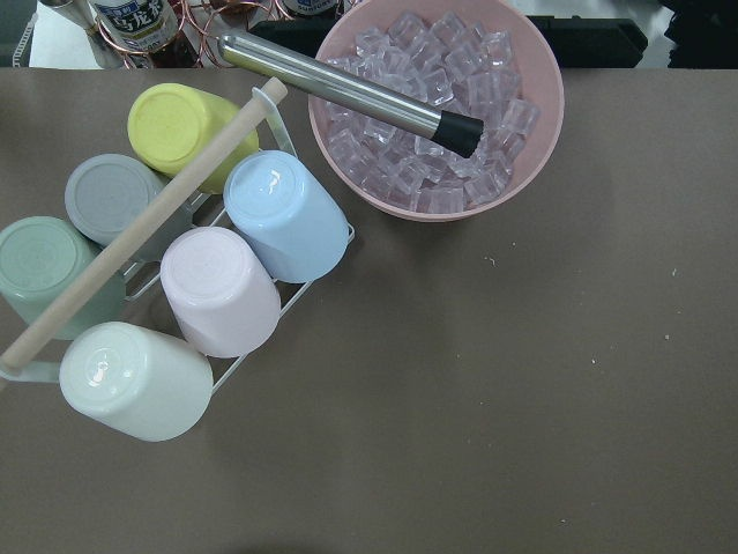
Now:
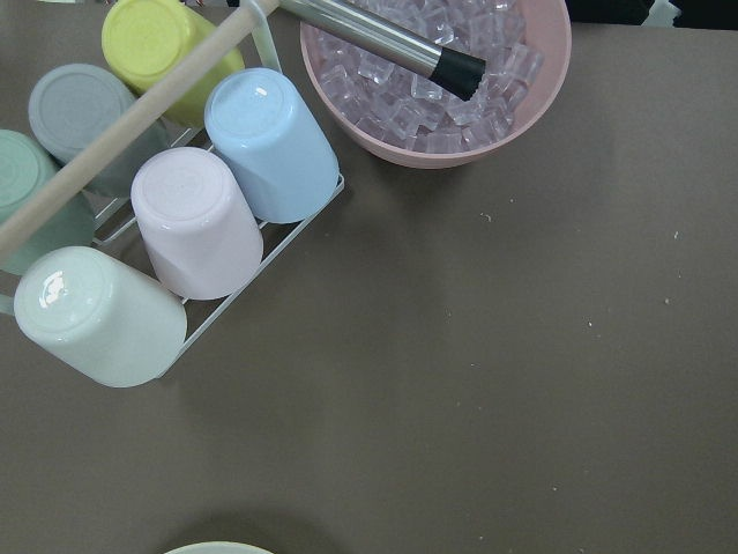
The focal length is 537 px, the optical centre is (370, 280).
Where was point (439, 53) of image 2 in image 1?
[439, 117]
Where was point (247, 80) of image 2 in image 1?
[262, 163]
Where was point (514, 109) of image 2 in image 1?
[513, 159]
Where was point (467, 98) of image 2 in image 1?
[467, 156]
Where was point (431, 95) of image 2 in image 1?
[433, 151]
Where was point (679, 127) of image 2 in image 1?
[675, 166]
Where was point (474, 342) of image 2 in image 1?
[482, 382]
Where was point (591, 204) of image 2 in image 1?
[591, 244]
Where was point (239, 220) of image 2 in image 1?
[259, 289]
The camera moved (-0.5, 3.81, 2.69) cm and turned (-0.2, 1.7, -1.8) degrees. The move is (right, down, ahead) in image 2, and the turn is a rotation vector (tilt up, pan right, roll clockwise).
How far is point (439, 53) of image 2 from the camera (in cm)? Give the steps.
Match in image 1: (439, 117)
Lens distortion: small
Without the rotation = (439, 117) rotated by (0.2, -1.7, 1.8) degrees = (428, 118)
Parallax in y = 118 - 53 = 65 px
Pixels from centre = 118 - 280 = -162 px
Depth = (focal length * move down - pixels from centre * move ahead) / parallax = (537 * 3.81 - (-162) * 2.69) / 65 = (2045.97 - (-435.78)) / 65 = 2481.75 / 65 = 38.2 cm
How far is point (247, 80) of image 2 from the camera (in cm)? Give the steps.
Match in image 1: (262, 163)
Lens distortion: small
Without the rotation = (262, 163) rotated by (0.2, -1.7, 1.8) degrees = (249, 157)
Parallax in y = 157 - 80 = 77 px
Pixels from centre = 157 - 280 = -123 px
Depth = (focal length * move down - pixels from centre * move ahead) / parallax = (537 * 3.81 - (-123) * 2.69) / 77 = (2045.97 - (-330.87)) / 77 = 2376.84 / 77 = 30.9 cm
